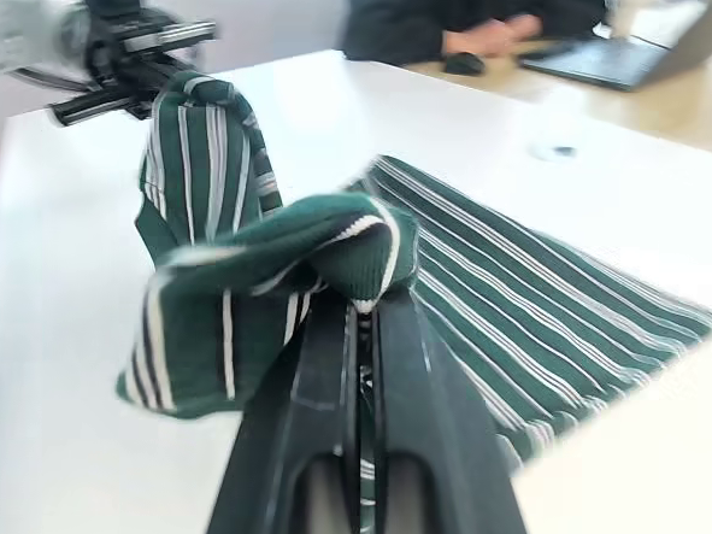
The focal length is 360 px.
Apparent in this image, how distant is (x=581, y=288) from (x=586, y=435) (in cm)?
11.2

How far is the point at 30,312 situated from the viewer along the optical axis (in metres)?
0.303

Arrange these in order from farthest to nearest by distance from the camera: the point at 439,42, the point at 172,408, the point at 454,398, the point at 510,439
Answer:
the point at 439,42 → the point at 510,439 → the point at 172,408 → the point at 454,398

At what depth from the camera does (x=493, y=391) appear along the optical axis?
0.208m

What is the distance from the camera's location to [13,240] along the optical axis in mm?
391

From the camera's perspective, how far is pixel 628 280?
266 millimetres

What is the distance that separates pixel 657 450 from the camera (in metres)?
0.182

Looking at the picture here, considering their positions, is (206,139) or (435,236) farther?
(435,236)

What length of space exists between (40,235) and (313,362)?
47.2 cm

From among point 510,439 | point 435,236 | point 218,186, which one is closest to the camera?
point 218,186

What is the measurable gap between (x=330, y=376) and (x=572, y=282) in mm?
263

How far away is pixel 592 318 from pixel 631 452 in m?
0.086

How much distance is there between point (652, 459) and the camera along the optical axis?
179 mm

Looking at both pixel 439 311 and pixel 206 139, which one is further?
pixel 439 311

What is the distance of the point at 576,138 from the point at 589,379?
0.355 m

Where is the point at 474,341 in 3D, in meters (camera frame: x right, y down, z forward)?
(0.076, 0.048, 0.234)

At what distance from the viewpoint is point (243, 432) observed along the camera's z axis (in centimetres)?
5.8

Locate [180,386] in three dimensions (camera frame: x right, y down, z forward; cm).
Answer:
(-4.3, 2.9, 8.8)

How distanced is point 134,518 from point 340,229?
0.202 meters

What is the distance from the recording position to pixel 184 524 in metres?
0.174

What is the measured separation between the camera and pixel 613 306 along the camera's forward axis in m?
0.248

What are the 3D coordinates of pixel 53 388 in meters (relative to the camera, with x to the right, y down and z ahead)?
(-0.203, 0.082, 0.242)

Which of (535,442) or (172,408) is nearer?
(172,408)
